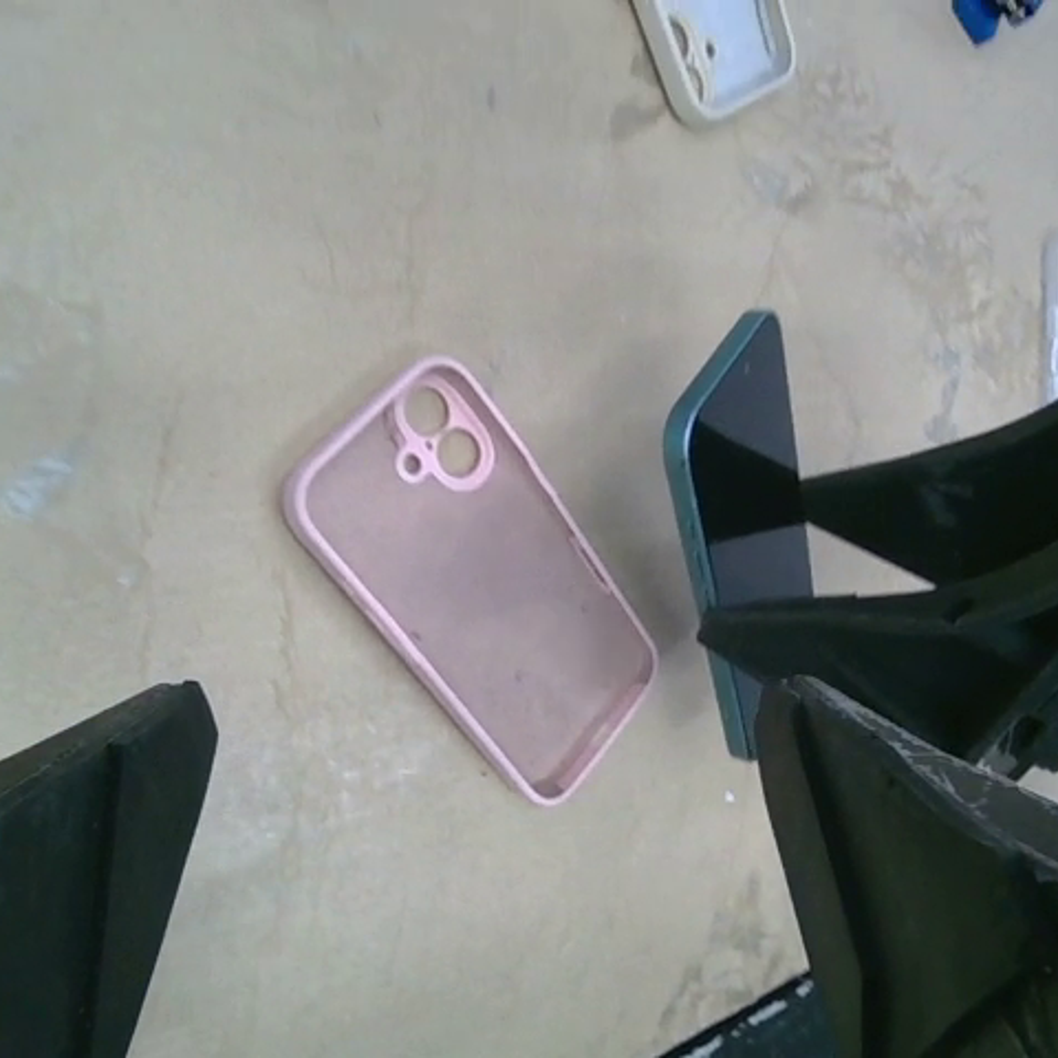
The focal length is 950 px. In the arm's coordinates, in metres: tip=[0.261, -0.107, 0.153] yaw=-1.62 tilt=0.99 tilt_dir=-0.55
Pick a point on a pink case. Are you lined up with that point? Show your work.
Pink case: pixel (448, 541)
Spot straight below the gripper: (200, 624)
Offset right in the picture ≈ 0.081 m
Offset up in the picture ≈ 0.023 m
Picture right, in the arm's axes = (cos(yaw), sin(yaw)) = (cos(-1.62), sin(-1.62)) = (-0.049, -0.999)
Picture up, in the arm's axes = (-sin(yaw), cos(yaw)) = (0.999, -0.049)
Move = offset right × picture right + offset up × picture up = 0.081 × (-0.049, -0.999) + 0.023 × (0.999, -0.049) = (0.019, -0.082) m
New position = tip + move = (0.261, -0.107) + (0.019, -0.082) = (0.280, -0.189) m
Length of the move = √(0.019² + (-0.082)²) = 0.084 m
Lined up (within 0.02 m)? 0.084 ≥ 0.02, so no
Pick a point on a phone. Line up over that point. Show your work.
Phone: pixel (732, 468)
Spot straight below the gripper: (200, 624)
Offset right in the picture ≈ 0.130 m
Offset up in the picture ≈ 0.044 m
Picture right, in the arm's axes = (cos(yaw), sin(yaw)) = (cos(-1.62), sin(-1.62)) = (-0.049, -0.999)
Picture up, in the arm's axes = (-sin(yaw), cos(yaw)) = (0.999, -0.049)
Move = offset right × picture right + offset up × picture up = 0.130 × (-0.049, -0.999) + 0.044 × (0.999, -0.049) = (0.038, -0.132) m
New position = tip + move = (0.261, -0.107) + (0.038, -0.132) = (0.299, -0.239) m
Length of the move = √(0.038² + (-0.132)²) = 0.137 m
Lined up to begin with (within 0.02 m)? 0.137 ≥ 0.02, so no
